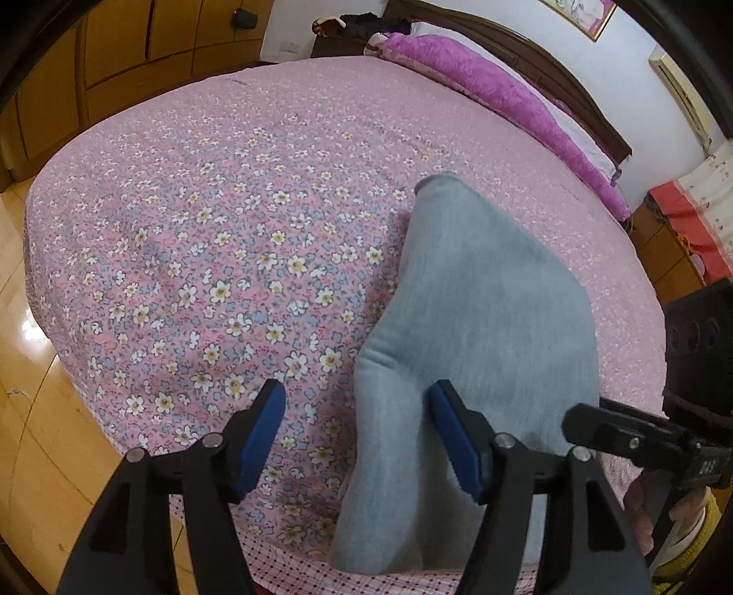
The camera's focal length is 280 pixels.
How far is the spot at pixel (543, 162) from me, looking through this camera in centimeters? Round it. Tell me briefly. Maybe 66 cm.
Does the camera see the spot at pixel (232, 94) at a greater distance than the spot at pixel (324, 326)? Yep.
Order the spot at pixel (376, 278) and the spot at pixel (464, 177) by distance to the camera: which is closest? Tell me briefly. The spot at pixel (376, 278) is closer.
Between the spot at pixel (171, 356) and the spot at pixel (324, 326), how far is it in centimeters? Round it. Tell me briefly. approx 8 cm
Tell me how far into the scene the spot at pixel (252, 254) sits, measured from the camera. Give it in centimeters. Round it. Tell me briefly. Somewhere near 14 cm.
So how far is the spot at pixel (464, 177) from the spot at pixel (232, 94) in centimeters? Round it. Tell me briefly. 32 cm or so.
